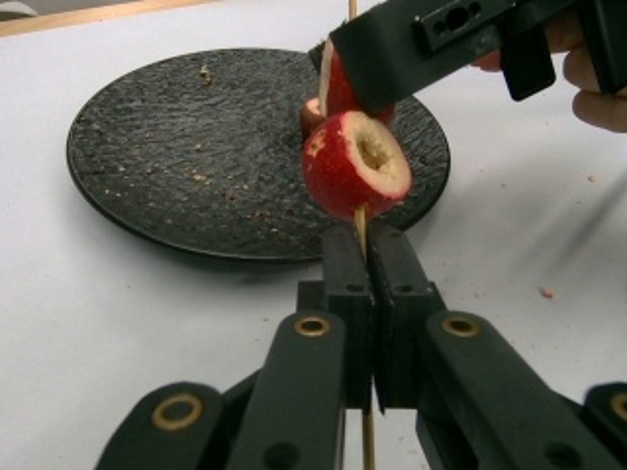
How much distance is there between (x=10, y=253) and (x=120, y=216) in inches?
2.26

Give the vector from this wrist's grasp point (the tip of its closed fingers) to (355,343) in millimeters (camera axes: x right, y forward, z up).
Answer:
(-3, -33, -14)

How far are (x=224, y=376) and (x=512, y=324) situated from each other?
0.126 m

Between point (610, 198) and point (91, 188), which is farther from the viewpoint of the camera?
point (610, 198)

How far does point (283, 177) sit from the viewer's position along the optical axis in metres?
0.233

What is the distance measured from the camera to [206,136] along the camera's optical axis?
25.1 cm

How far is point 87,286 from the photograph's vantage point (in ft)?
0.595

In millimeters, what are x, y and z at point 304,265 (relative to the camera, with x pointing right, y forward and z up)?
(-4, 202, -14)

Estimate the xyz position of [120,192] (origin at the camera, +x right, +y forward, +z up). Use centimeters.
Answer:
(-8.9, 19.6, 1.9)

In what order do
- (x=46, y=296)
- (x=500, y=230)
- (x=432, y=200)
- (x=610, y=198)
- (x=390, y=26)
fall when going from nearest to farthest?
1. (x=390, y=26)
2. (x=46, y=296)
3. (x=432, y=200)
4. (x=500, y=230)
5. (x=610, y=198)

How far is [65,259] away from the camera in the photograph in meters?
0.191

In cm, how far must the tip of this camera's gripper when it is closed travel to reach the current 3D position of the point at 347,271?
2.6

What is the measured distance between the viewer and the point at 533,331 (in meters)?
0.186

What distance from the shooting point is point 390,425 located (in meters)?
0.150

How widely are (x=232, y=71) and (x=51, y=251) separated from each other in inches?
6.80

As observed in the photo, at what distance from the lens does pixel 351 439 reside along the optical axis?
0.480 ft

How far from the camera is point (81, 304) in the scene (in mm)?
175

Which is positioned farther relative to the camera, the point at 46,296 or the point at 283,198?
the point at 283,198

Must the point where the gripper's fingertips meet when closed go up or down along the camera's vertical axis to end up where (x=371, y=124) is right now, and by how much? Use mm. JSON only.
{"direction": "up", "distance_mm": 33}

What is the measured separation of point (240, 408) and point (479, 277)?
0.558 feet

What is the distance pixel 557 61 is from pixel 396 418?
0.408 m

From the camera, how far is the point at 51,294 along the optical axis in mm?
177

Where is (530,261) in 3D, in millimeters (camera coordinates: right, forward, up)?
(111, 217, -14)

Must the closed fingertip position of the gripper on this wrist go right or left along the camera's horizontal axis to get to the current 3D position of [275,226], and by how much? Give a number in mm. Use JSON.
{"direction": "left", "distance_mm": 29}

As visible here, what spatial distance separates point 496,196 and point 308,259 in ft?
0.461

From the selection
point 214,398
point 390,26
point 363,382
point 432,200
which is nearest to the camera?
point 214,398

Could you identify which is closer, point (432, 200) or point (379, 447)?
point (379, 447)
